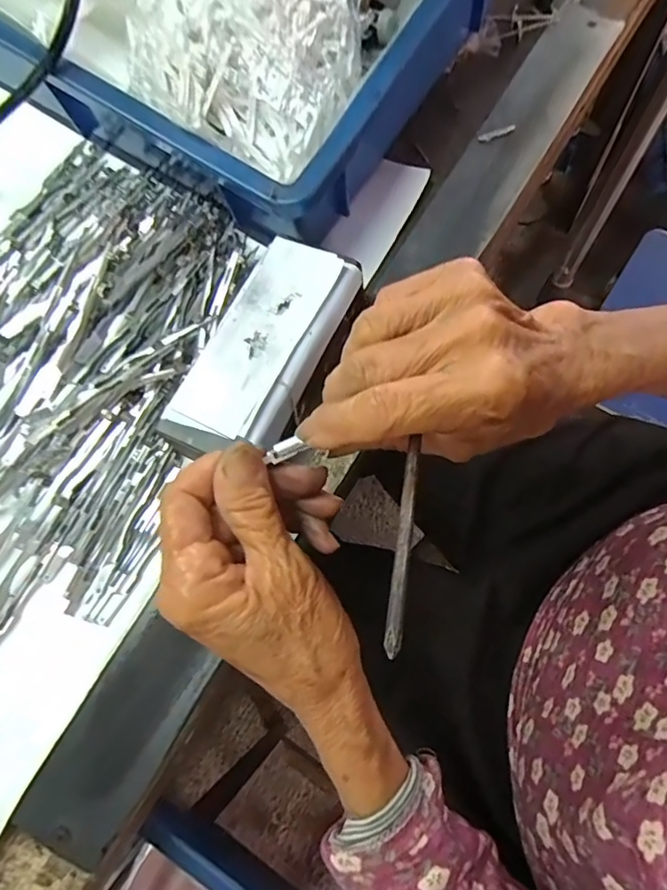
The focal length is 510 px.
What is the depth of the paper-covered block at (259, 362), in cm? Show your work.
Opposite edges: (321, 250), (192, 459)
Physical size ≈ 15.2 cm
Apparent size = √((321 - 192)² + (459 - 250)²) = 246 px
Distance from the camera = focal length × physical size / apparent size = 510 × 15.2 / 246 = 31.5 cm
